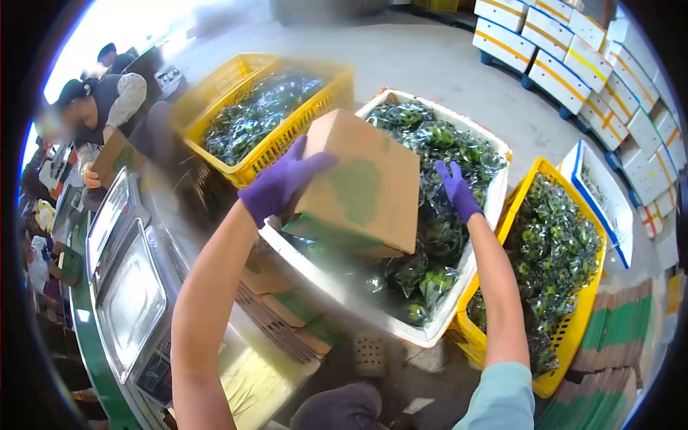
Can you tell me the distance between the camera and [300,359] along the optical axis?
373 millimetres

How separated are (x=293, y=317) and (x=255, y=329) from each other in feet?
0.319

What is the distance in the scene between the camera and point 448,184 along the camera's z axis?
1.390 feet

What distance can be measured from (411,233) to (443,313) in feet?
0.551

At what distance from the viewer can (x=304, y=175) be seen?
26.5 centimetres

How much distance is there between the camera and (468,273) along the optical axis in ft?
1.223

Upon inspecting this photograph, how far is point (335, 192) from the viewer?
0.284m

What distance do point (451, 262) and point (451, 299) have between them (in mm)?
118

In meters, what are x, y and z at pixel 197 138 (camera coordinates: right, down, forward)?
(-0.621, -0.315, 0.641)

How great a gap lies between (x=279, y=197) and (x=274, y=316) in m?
0.290

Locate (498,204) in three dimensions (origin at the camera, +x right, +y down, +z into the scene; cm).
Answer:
(32.7, -3.5, 43.7)

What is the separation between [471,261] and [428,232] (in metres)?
0.107

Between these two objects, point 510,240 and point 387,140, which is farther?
point 510,240

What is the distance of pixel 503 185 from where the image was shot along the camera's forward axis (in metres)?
0.455

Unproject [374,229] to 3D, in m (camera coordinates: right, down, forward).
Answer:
(0.023, 0.014, 0.310)

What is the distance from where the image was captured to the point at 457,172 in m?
0.469

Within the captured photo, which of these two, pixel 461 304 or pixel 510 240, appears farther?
pixel 510 240

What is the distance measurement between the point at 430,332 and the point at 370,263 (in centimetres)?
17.8

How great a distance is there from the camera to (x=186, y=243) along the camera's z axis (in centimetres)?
44.8

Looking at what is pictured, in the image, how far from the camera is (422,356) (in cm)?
57.6
